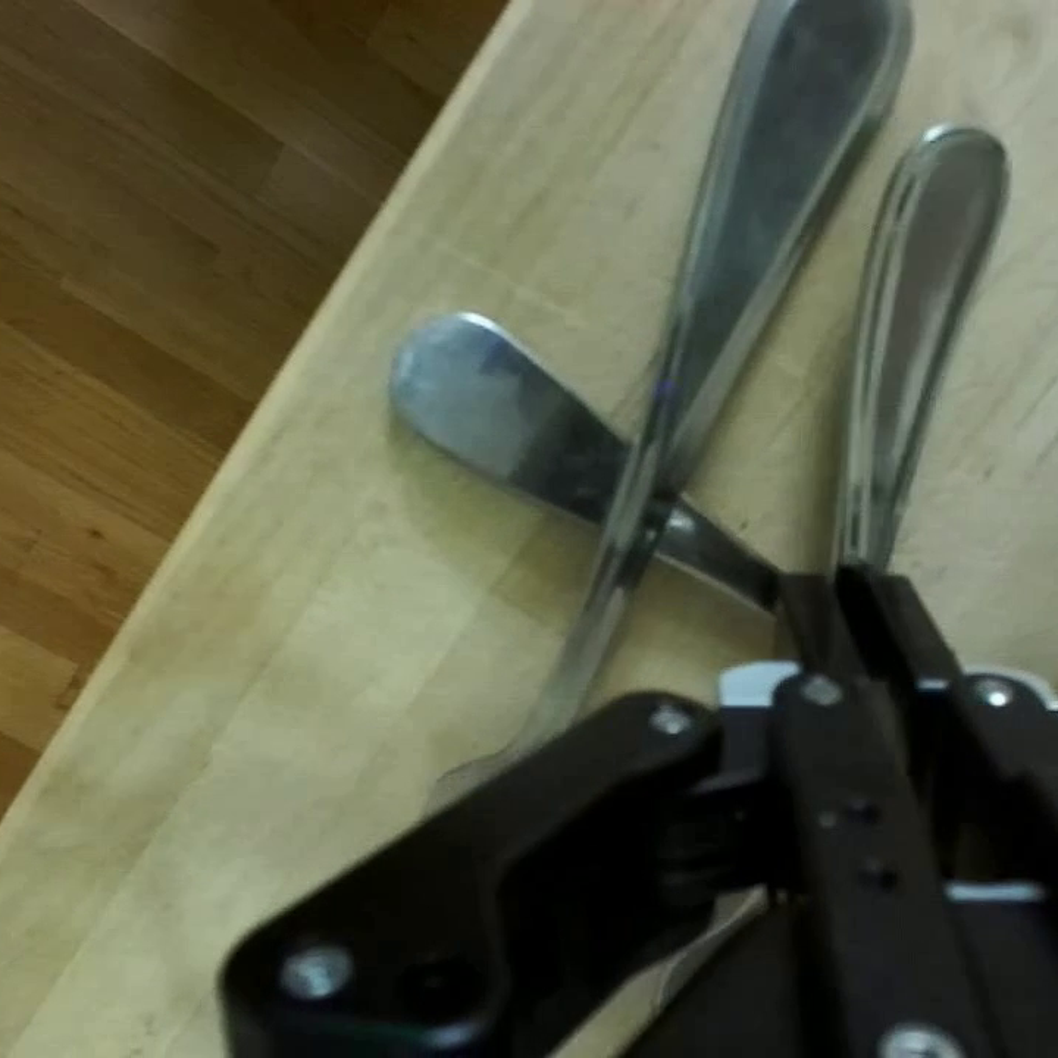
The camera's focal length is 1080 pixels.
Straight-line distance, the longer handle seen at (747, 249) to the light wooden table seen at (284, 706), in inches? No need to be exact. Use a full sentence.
Between the longer handle seen at (747, 249) and the light wooden table seen at (284, 706), the distance is 4in.
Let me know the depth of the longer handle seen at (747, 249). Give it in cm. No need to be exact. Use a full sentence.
In this image, the depth of the longer handle seen at (747, 249) is roughly 16cm.
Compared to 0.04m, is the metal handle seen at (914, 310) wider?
No
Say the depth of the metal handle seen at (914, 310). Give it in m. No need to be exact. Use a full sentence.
The metal handle seen at (914, 310) has a depth from the camera of 0.16m.
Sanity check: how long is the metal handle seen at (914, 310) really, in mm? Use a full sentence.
The length of the metal handle seen at (914, 310) is about 64mm.
